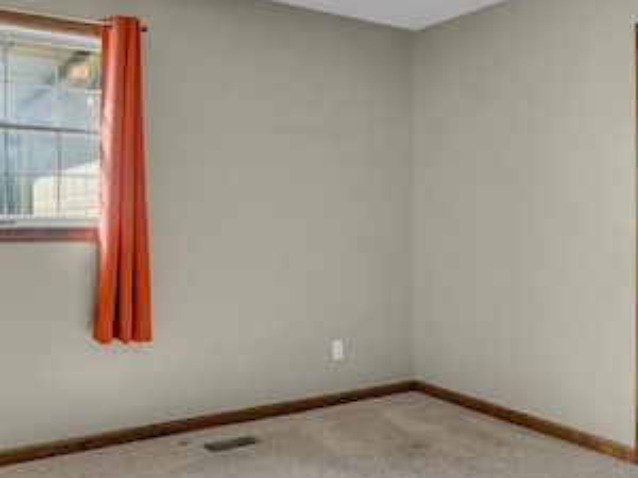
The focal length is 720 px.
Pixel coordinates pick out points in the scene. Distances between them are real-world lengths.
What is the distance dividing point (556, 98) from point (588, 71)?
0.82 ft

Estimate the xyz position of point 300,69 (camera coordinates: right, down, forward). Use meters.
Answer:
(-0.11, -1.08, 4.51)

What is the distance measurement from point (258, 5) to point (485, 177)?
1.75 meters

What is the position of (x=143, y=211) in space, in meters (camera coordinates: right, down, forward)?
(-0.91, -0.15, 3.81)

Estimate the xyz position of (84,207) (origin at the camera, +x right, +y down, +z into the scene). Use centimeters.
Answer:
(-123, -17, 385)

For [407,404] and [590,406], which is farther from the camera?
[407,404]

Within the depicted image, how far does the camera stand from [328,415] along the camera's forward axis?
4451mm

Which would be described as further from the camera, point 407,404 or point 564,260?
point 407,404

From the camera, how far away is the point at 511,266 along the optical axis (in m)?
4.27

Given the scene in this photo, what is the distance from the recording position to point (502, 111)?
4272 millimetres

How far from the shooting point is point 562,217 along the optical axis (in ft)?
12.9

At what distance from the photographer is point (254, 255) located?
4385 mm

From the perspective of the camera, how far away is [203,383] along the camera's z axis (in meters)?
4.22

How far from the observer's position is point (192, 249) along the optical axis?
4163 mm

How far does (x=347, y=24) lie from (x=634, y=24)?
188 cm

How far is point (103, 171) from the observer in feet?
12.4

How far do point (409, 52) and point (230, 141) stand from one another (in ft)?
5.12

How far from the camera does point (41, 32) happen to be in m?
3.66

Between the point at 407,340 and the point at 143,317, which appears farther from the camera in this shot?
the point at 407,340

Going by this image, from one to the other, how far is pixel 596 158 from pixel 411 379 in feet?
6.99

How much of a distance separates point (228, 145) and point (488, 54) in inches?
66.5
